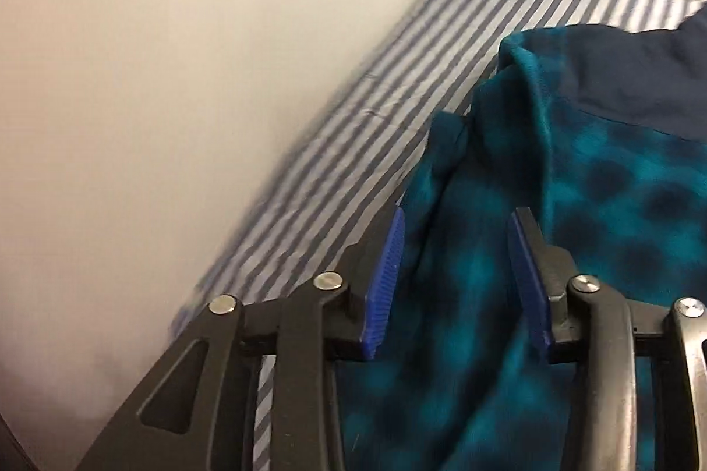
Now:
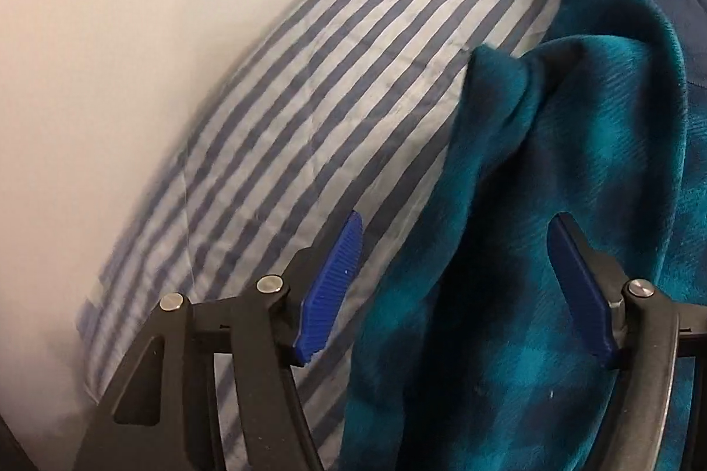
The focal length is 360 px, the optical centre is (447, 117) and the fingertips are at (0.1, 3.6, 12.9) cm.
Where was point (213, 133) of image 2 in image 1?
[290, 182]
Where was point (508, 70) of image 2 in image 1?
[451, 124]
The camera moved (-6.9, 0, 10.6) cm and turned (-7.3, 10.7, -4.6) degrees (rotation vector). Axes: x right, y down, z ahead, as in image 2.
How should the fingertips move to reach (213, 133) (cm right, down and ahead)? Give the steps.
Match in image 1: (290, 182)
Lens distortion: too large to triangulate
Depth ≈ 21.3 cm
Right of the camera ≈ -16.4 cm
Down from the camera ≈ 1.1 cm
From the fingertips = (right, down, depth) − fingertips = (-16.4, 1.1, 21.3) − (0.1, 3.6, 12.9) = (-16.5, -2.5, 8.4) cm
Would the fingertips close on that exact spot? no
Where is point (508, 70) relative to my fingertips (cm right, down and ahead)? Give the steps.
Match in image 1: (451, 124)
Lens distortion: small
Without the rotation = (451, 124) rotated by (7.3, -10.7, 4.6) degrees = (384, 75)
Shift in x = 384 − 508 = -124 px
Pixels from centre = 384 − 447 = -63 px
Depth = (focal length × move right − pixels from centre × move ahead) ÷ shift = (360 × (-6.9) − (-63) × 10.6) ÷ (-124) = (-2484 − (-667.8)) ÷ (-124) = -1816.2 ÷ (-124) = 14.6 cm
Right of the camera = (x − centre x) × depth ÷ focal length = (508 − 447) × 14.6 ÷ 360 = 2.5 cm
Down from the camera = (y − centre y) × depth ÷ focal length = (70 − 117) × 14.6 ÷ 360 = -1.9 cm
From the fingertips = (right, down, depth) − fingertips = (2.5, -1.9, 14.6) − (0.1, 3.6, 12.9) = (2.4, -5.5, 1.7) cm
Would the fingertips close on that exact spot? no
